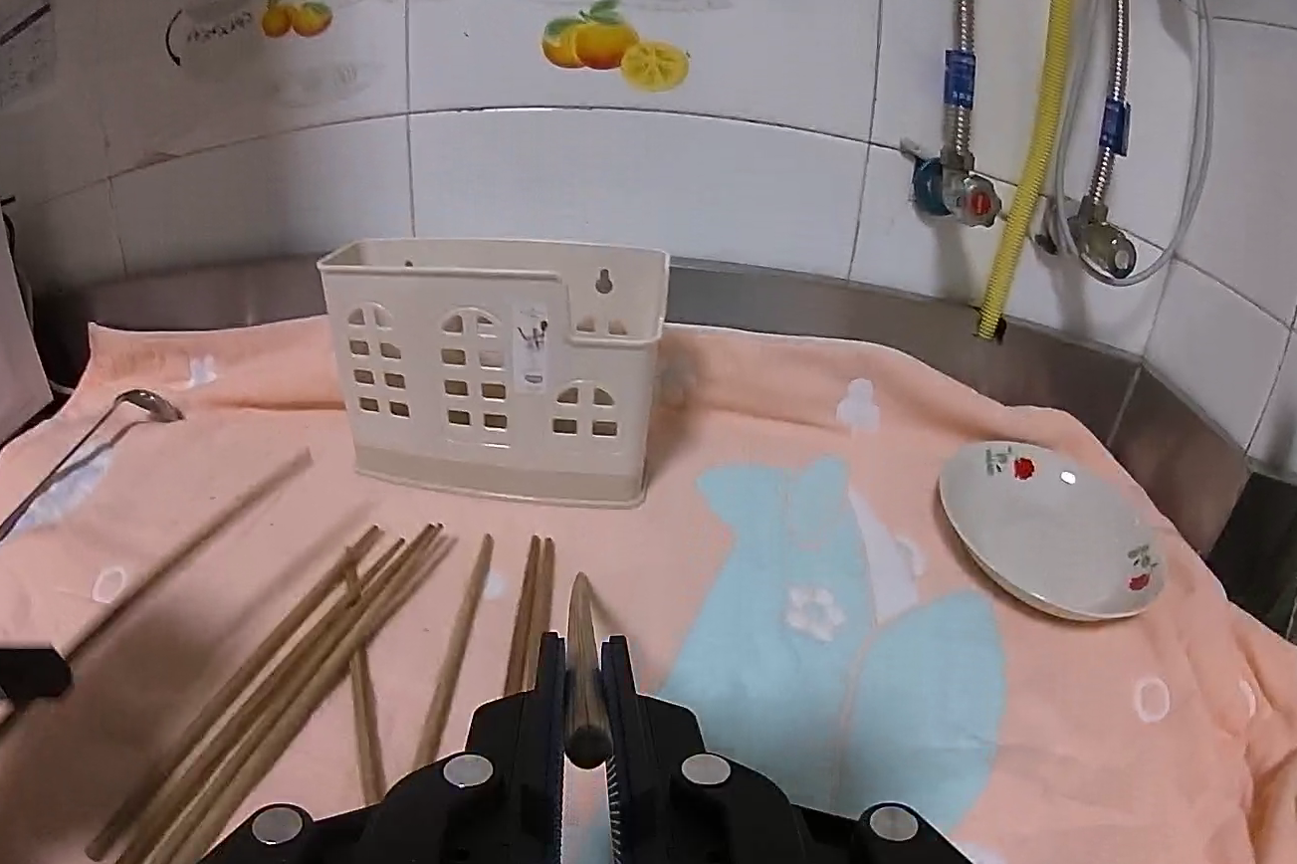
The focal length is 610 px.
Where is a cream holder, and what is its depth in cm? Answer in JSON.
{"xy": [493, 381], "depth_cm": 32.7}
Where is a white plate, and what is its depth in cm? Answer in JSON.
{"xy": [1045, 540], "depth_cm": 33.2}
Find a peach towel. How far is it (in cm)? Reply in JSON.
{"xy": [1025, 720], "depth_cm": 23.3}
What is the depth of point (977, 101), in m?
0.29
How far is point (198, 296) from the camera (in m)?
0.45
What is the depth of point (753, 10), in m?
0.30
